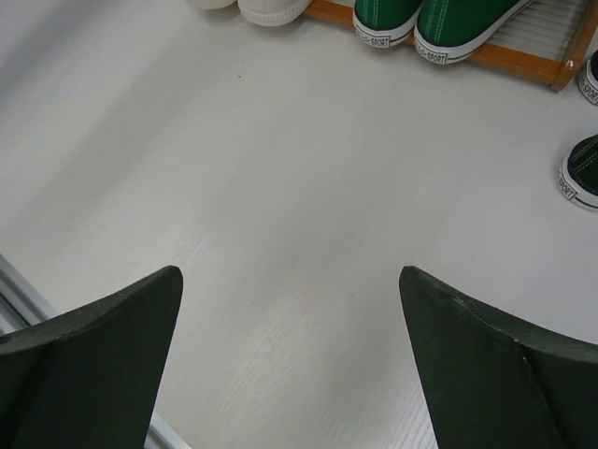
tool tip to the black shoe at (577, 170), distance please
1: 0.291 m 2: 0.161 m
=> 1
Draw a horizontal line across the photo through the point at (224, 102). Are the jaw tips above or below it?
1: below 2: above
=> 1
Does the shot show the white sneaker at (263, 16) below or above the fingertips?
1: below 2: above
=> 2
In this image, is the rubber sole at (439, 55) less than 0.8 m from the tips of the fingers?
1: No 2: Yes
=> 2
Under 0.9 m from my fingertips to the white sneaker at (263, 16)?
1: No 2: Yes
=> 2
